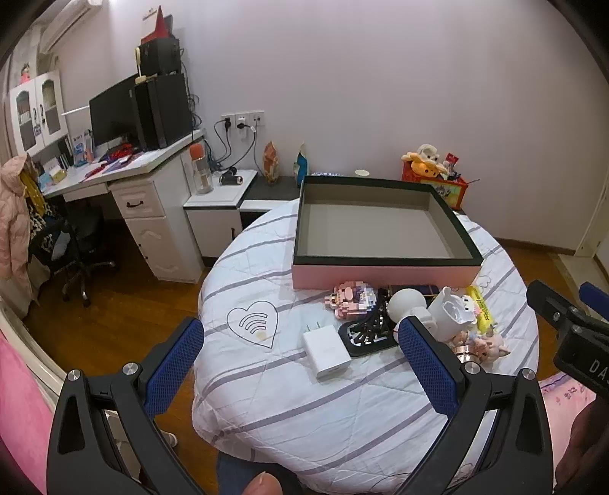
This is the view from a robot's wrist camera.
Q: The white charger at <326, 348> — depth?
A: Roughly 0.233 metres.
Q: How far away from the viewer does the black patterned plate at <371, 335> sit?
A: That's 0.248 metres.
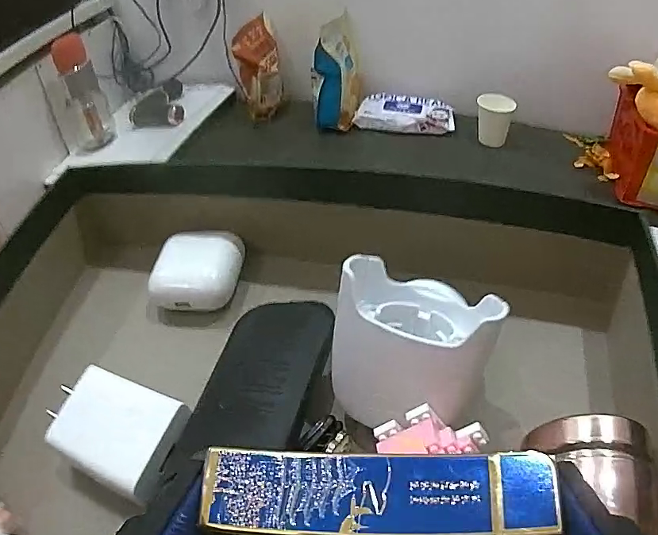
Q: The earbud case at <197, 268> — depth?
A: Roughly 0.219 metres.
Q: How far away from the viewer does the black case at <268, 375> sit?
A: That's 0.175 metres.
